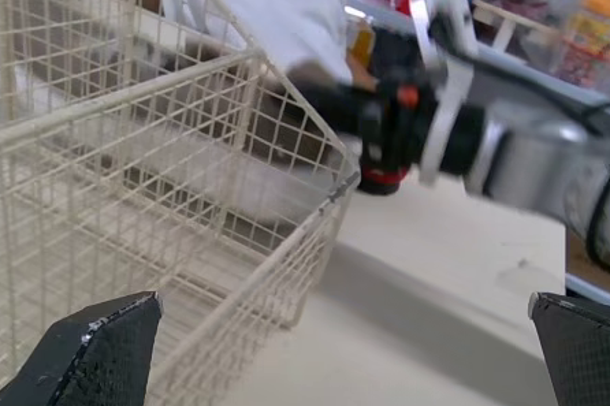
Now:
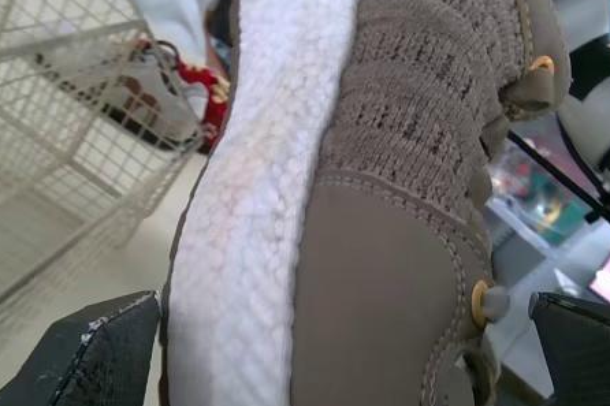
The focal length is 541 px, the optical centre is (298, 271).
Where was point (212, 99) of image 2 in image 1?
hidden
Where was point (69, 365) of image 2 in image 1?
on the gripper
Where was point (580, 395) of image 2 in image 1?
on the gripper
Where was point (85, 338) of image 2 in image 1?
on the gripper
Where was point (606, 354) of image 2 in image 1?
on the gripper
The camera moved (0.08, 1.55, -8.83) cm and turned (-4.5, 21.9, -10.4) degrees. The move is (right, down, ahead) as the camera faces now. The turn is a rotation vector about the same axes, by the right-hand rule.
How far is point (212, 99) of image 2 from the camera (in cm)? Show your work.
Same point in image 1: hidden, so can't triangulate
Depth by eye ~ 53.2 cm
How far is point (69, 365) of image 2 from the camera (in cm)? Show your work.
Same point in image 1: it moves with the camera, so can't triangulate
Depth by eye ~ 6.7 cm
